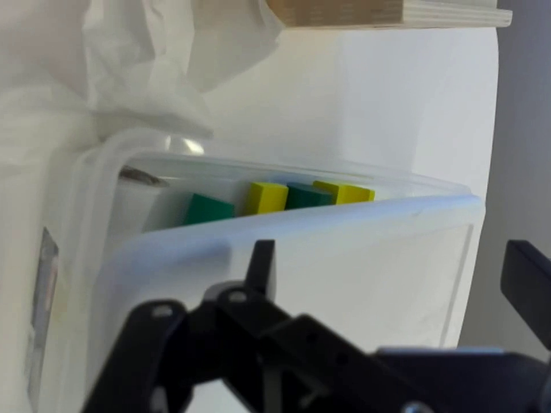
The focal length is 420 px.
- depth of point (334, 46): 36.1 cm
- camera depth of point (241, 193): 32.4 cm
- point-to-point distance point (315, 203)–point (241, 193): 5.8 cm
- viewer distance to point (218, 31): 25.3 cm
